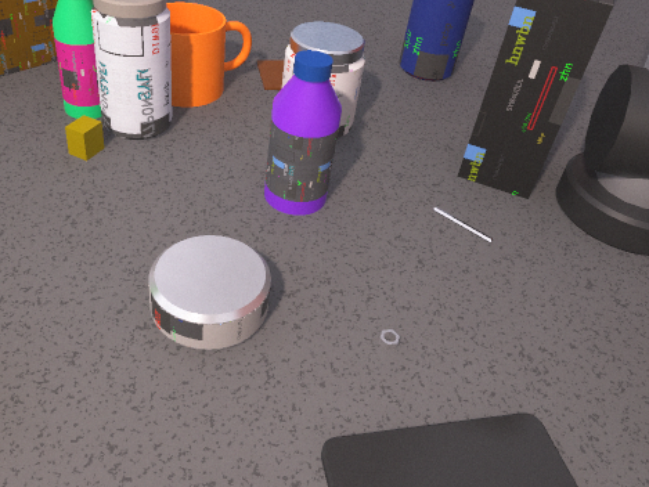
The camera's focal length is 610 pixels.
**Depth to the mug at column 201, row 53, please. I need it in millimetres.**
611 millimetres.

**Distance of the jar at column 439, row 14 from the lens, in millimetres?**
707 millimetres.

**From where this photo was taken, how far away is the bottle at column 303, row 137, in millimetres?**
483 millimetres.

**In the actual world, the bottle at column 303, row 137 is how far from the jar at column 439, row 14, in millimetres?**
327 millimetres.

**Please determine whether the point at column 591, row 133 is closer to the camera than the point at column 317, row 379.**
No.

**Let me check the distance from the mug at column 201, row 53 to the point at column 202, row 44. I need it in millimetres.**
9 millimetres.

